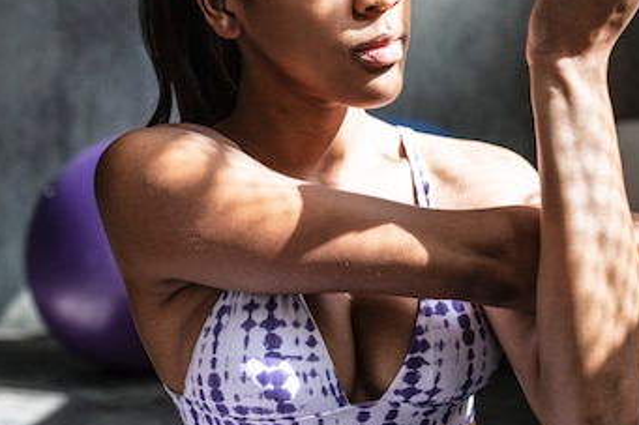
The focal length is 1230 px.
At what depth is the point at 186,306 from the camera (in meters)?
1.24

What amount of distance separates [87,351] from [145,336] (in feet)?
8.09

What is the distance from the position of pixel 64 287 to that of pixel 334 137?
93.3 inches

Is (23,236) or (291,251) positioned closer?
(291,251)

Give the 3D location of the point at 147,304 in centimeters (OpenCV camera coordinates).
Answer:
(-18, 9, 126)

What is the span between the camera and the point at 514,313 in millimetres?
1211

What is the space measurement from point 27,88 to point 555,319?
12.3 ft

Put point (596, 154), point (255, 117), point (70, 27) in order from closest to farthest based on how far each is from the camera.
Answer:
1. point (596, 154)
2. point (255, 117)
3. point (70, 27)

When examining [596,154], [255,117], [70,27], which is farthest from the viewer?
[70,27]

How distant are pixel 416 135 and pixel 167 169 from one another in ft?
1.14

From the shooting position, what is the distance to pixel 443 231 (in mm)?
1133

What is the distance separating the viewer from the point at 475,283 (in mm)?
1126

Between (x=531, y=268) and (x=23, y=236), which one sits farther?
(x=23, y=236)

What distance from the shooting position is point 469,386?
1.24 metres

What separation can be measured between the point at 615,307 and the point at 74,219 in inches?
106

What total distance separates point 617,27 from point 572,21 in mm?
51

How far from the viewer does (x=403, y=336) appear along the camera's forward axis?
48.0 inches

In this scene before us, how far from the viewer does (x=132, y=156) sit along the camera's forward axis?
120 centimetres

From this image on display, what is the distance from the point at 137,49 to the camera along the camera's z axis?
4552mm

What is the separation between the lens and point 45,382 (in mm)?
3802

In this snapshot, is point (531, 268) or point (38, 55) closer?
point (531, 268)

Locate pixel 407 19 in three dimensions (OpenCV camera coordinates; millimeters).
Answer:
(87, -190, 1201)

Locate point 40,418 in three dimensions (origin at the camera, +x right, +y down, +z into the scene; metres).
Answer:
(-0.76, 0.56, 3.37)
